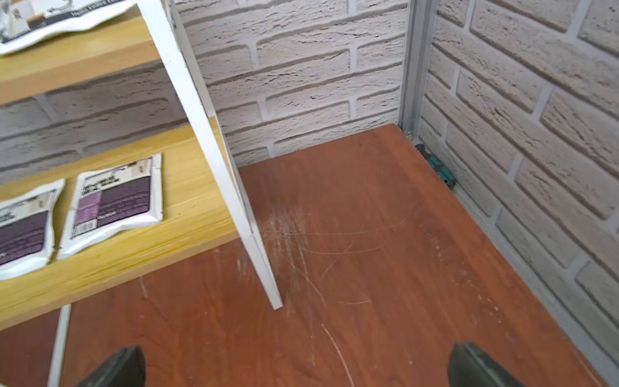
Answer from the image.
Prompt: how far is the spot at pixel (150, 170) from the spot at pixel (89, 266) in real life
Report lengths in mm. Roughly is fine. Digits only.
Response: 111

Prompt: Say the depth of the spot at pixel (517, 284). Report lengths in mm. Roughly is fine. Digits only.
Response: 423

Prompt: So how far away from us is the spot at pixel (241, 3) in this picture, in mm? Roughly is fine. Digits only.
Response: 440

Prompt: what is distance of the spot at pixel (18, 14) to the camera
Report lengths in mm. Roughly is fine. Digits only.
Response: 186

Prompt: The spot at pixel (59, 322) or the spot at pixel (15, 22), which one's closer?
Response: spot at pixel (15, 22)

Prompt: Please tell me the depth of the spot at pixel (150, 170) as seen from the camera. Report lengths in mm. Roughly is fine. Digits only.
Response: 352

